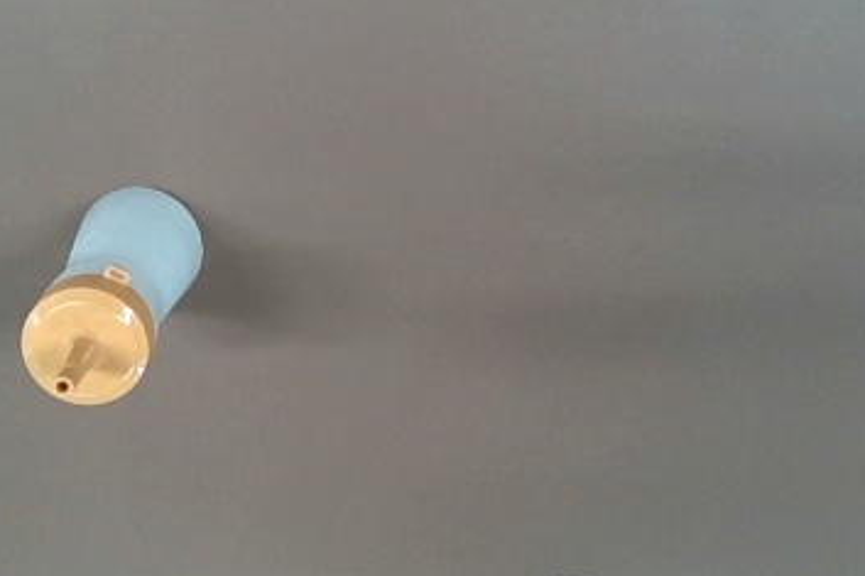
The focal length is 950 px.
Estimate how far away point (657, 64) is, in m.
0.52
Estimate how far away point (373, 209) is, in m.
0.54
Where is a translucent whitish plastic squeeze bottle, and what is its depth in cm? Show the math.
Pixel: (91, 329)
Edges: (65, 271), (160, 322)
Size in the image = sqrt((160 - 65)^2 + (322 - 271)^2) = 108 px
True size ≈ 4.7 cm
Distance = focal length * true size / size in the image = 950 * 4.7 / 108 = 41.3 cm
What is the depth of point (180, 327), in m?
0.56
